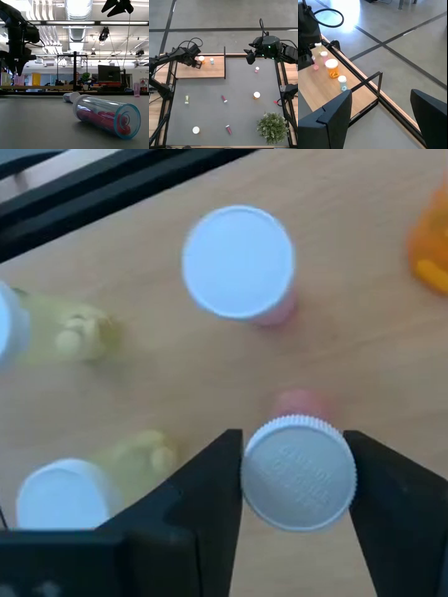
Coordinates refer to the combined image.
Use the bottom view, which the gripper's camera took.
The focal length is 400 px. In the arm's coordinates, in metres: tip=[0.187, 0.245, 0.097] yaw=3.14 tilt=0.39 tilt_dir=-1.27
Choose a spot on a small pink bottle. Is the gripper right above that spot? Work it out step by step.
Small pink bottle: pixel (297, 471)
Spot straight below the gripper: (294, 447)
Error right in the image ≈ 0.001 m
Error up in the image ≈ -0.003 m
Image right, in the arm's axes = (cos(yaw), sin(yaw)) = (cos(3.14), sin(3.14)) = (-1.000, 0.002)
Image up, in the arm's axes = (-sin(yaw), cos(yaw)) = (-0.002, -1.000)
Move = error right × image right + error up × image up = 0.001 × (-1.000, 0.002) + (-0.003) × (-0.002, -1.000) = (-0.001, 0.003) m
New position = tip + move = (0.187, 0.245) + (-0.001, 0.003) = (0.186, 0.248) m
Length of the move = √((-0.001)² + 0.003²) = 0.003 m
Lined up (within 0.02 m)? 0.003 < 0.02, so yes
